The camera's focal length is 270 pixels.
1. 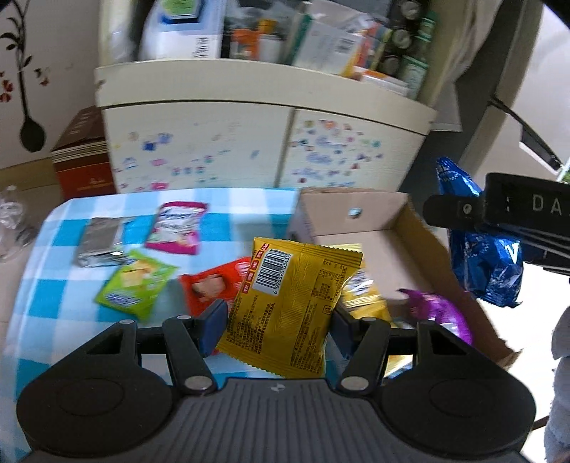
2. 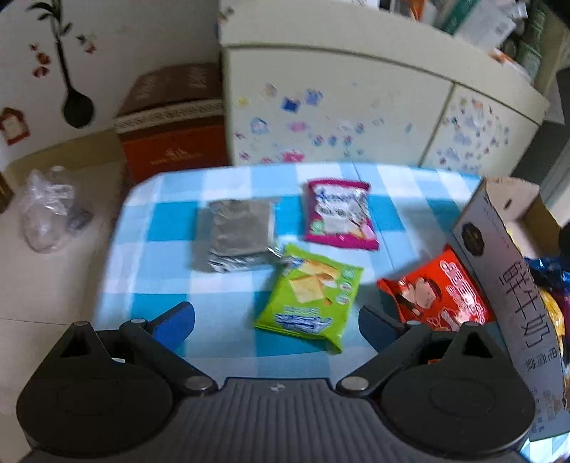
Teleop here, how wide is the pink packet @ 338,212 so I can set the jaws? Approximately 6.5 centimetres.
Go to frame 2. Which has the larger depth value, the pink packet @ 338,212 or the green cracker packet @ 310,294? I think the pink packet.
